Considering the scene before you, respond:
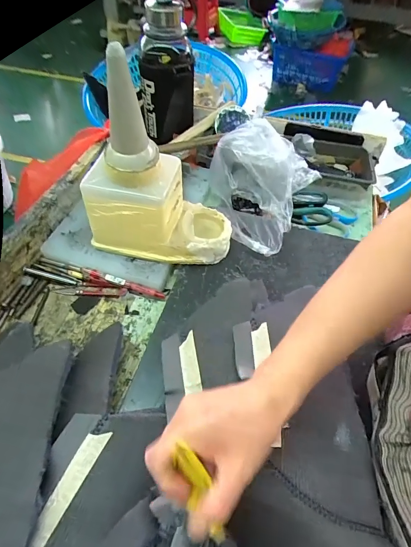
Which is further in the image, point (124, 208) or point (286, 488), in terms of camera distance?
point (124, 208)

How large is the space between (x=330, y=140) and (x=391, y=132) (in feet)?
1.23

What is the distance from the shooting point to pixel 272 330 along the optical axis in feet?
1.33

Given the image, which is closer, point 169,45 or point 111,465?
point 111,465

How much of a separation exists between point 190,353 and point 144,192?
0.21 metres

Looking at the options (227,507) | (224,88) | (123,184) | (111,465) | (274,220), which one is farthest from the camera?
(224,88)

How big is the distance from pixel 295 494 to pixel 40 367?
29.3 centimetres

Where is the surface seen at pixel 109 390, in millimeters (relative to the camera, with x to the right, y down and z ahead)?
(-109, 133, 380)

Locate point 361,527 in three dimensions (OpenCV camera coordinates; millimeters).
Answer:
(127, 208, 273)

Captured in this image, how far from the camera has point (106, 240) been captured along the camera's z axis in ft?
1.68

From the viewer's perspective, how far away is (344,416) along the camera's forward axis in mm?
330

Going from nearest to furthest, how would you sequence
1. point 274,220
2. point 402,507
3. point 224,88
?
point 402,507, point 274,220, point 224,88

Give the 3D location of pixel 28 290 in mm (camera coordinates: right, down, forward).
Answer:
(-270, 26, 511)

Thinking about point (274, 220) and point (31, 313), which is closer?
point (31, 313)

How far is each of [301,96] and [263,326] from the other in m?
2.66

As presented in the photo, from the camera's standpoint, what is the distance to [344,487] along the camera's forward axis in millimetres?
294

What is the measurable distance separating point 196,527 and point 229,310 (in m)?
0.25

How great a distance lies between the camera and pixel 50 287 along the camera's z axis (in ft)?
1.72

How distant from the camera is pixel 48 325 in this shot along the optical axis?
48.3cm

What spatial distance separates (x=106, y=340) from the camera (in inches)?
17.42

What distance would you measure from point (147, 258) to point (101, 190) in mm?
125

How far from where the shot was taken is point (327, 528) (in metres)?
0.27

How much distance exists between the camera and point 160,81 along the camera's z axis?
63.7 centimetres
